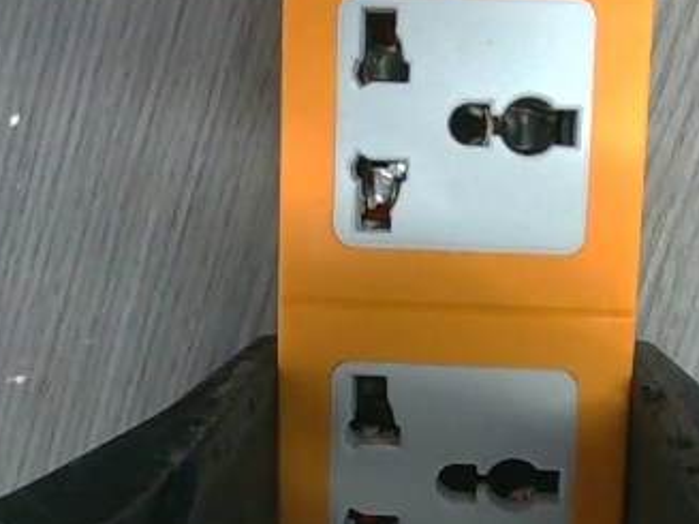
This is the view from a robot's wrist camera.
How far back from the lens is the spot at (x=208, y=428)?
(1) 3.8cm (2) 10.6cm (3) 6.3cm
2
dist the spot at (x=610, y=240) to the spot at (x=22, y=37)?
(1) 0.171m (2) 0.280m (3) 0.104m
3
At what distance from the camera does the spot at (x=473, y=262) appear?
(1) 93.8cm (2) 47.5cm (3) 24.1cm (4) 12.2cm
4
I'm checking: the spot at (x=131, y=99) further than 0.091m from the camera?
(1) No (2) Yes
2
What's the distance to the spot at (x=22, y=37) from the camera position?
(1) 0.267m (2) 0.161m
2
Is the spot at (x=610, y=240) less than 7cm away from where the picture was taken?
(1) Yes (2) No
2
